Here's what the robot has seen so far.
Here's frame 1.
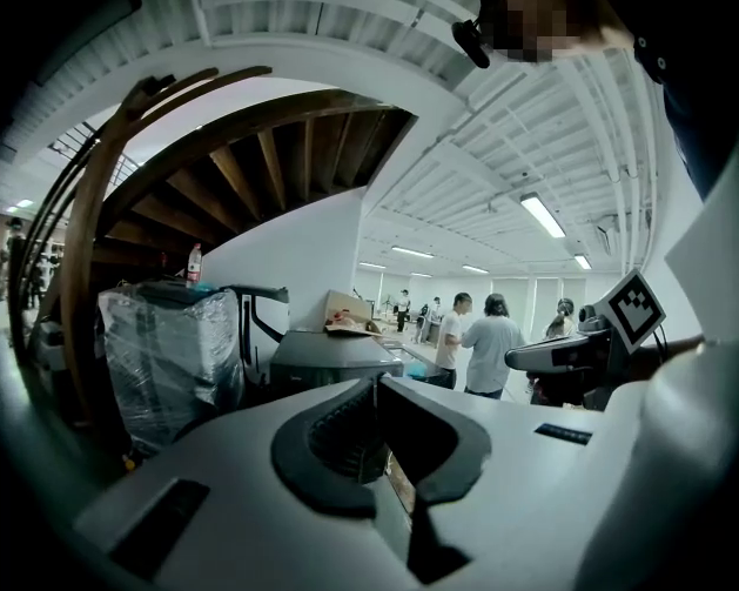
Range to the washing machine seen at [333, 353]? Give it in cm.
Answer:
83
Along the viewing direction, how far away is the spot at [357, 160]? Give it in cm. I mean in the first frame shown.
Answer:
142
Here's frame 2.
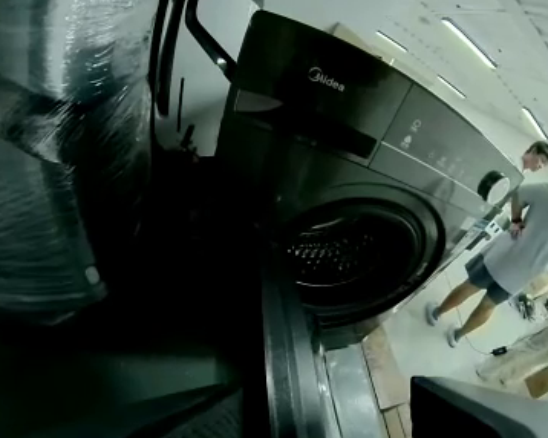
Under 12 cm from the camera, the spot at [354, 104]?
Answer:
no
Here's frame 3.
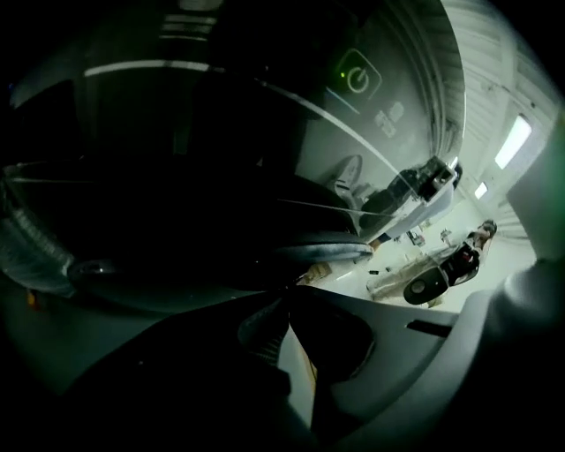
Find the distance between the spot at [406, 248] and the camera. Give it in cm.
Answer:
259
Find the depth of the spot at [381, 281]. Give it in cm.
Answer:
156
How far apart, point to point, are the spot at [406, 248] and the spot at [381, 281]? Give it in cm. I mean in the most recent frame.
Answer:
195
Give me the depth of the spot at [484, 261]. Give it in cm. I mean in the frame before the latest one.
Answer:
112
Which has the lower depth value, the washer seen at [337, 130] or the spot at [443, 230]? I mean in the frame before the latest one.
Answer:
washer seen at [337, 130]
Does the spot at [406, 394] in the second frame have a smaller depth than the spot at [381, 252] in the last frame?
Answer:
yes
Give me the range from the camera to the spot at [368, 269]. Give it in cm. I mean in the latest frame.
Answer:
164
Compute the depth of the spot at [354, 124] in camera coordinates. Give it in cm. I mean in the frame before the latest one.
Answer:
29
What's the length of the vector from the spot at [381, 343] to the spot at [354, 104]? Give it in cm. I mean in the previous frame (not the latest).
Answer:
97
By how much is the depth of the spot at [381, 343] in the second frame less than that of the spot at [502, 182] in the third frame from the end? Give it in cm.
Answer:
61
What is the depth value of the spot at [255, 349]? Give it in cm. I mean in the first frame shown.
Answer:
127
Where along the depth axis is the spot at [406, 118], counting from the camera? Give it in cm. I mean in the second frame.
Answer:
28
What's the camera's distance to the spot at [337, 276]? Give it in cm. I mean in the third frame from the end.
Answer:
208
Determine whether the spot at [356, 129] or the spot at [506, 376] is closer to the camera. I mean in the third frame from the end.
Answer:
spot at [356, 129]
